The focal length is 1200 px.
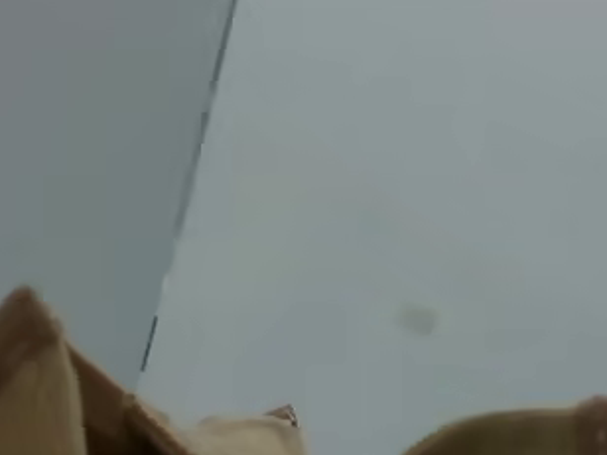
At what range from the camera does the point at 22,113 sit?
2.409 ft

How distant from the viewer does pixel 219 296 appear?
926mm

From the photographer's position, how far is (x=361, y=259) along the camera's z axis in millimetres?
953

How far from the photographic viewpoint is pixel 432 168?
0.968 metres

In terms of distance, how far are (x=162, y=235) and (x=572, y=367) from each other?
1.148 feet

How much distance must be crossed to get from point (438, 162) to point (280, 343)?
0.192 metres

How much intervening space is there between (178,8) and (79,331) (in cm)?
24.9

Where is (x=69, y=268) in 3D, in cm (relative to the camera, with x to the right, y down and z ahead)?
(-16.0, 2.8, 81.4)

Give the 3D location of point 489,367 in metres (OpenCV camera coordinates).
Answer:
(0.149, 0.113, 0.976)

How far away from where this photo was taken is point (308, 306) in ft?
3.090

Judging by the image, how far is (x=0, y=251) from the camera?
28.96 inches

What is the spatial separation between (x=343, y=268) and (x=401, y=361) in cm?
8.8

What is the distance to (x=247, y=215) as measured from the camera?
36.65 inches

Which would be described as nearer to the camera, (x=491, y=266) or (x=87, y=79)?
(x=87, y=79)

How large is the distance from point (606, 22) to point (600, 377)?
288mm

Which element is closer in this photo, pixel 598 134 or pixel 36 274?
pixel 36 274

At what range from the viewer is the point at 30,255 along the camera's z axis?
0.765 metres

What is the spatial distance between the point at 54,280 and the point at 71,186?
0.065m

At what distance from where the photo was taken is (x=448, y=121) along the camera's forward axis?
38.26 inches

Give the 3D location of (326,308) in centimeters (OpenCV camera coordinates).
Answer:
(1.8, 6.4, 94.5)
